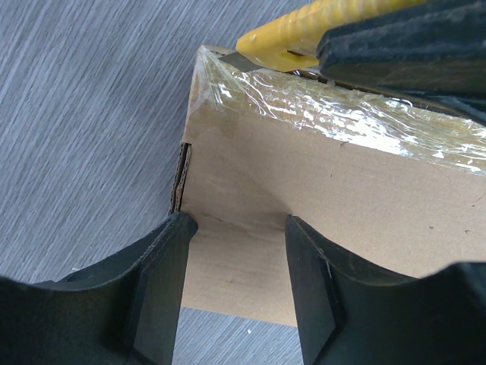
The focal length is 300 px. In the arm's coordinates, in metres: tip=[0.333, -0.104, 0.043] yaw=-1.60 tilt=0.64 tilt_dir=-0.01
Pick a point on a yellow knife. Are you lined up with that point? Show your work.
Yellow knife: at (304, 30)
Spot straight below the gripper: (237, 220)
Error right in the picture ≈ 0.017 m
Error up in the picture ≈ 0.072 m
Picture right, in the arm's axes = (cos(yaw), sin(yaw)) = (cos(-1.60), sin(-1.60)) = (-0.029, -1.000)
Picture up, in the arm's axes = (-sin(yaw), cos(yaw)) = (1.000, -0.029)
Move = error right × picture right + error up × picture up = 0.017 × (-0.029, -1.000) + 0.072 × (1.000, -0.029) = (0.072, -0.019) m
Target = tip + move = (0.333, -0.104) + (0.072, -0.019) = (0.405, -0.123) m
Length of the move = √(0.072² + (-0.019)²) = 0.074 m
Lined up (within 0.02 m)? 0.074 ≥ 0.02, so no
